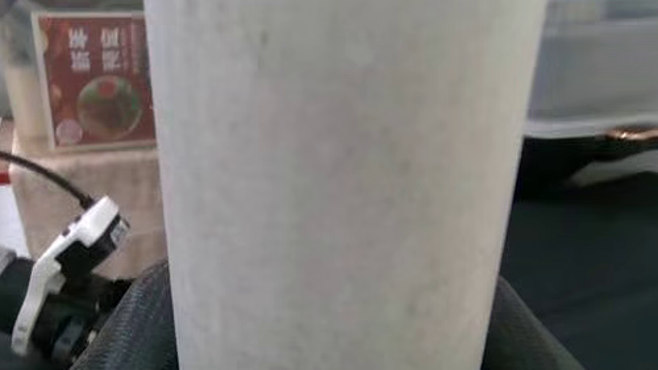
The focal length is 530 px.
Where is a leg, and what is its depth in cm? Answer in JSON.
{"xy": [349, 200], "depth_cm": 5.1}
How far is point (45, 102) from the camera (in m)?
0.640
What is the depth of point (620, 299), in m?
0.404
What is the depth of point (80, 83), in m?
0.641
